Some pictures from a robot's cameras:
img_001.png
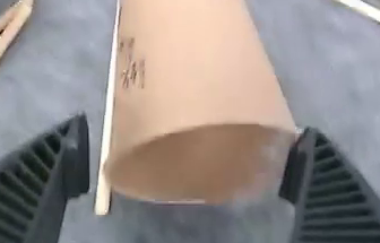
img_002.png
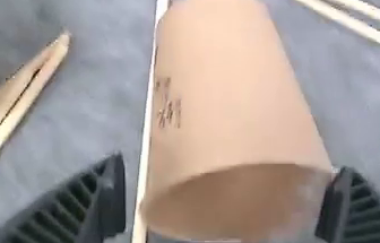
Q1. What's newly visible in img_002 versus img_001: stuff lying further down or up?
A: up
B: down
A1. A

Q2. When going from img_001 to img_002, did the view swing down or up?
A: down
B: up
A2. B

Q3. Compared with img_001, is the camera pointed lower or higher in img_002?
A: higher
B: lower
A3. A

